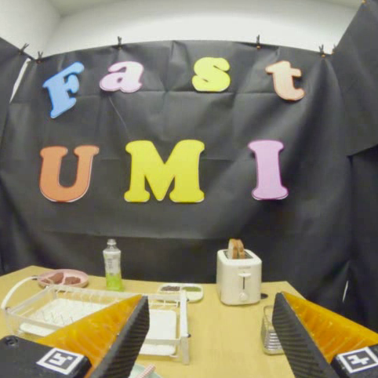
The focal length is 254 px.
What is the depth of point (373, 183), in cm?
94.2
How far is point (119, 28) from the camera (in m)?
1.198
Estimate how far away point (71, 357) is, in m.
0.061
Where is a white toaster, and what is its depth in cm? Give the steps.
Pixel: (239, 276)
Endpoints: (216, 277), (260, 277)
Size in the image = 260 - 216 = 44 px
Physical size ≈ 13.7 cm
Distance = focal length * physical size / size in the image = 254 * 13.7 / 44 = 79.1 cm
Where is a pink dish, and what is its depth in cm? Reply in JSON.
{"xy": [63, 278], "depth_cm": 82.0}
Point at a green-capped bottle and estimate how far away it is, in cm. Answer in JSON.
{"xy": [112, 266], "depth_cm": 79.1}
